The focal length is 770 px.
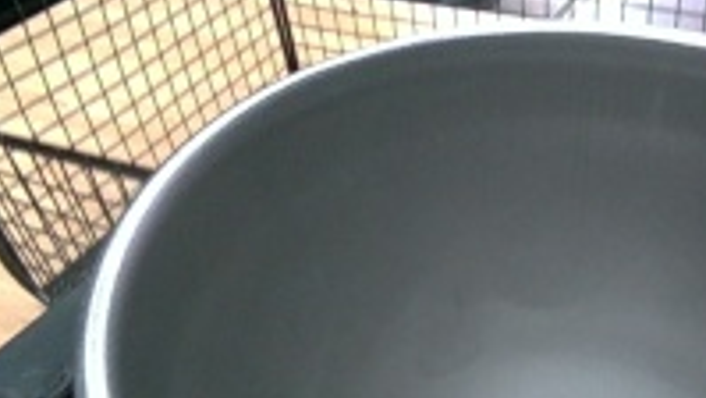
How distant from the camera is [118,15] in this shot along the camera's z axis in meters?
0.644

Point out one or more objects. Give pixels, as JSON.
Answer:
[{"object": "basket", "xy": [94, 30]}, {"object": "cup", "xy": [608, 350]}]

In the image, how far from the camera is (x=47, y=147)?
272 mm

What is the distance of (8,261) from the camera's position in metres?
0.347

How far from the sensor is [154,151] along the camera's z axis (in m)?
0.467

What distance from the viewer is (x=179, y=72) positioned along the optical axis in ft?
1.775

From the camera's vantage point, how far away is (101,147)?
1.566 ft
